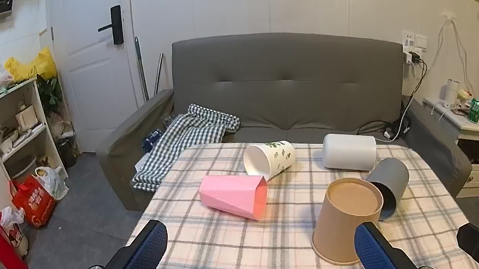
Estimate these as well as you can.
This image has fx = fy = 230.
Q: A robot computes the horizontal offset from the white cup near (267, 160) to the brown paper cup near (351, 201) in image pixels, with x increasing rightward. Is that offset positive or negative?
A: positive
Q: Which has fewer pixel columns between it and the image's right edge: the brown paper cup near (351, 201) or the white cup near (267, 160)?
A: the brown paper cup
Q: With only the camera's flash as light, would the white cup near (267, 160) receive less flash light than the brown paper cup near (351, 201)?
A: yes
